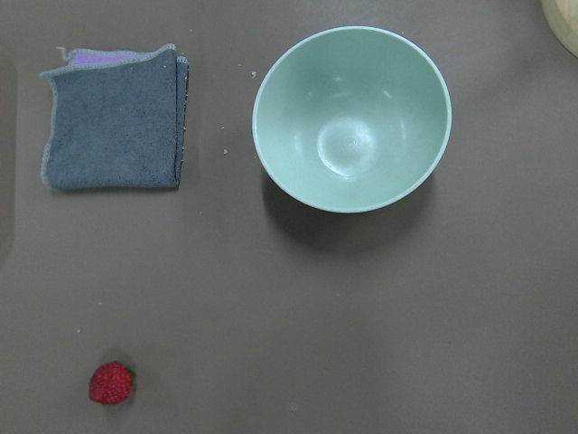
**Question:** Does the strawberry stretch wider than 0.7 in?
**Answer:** yes

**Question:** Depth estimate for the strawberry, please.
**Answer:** approx. 12.3 in

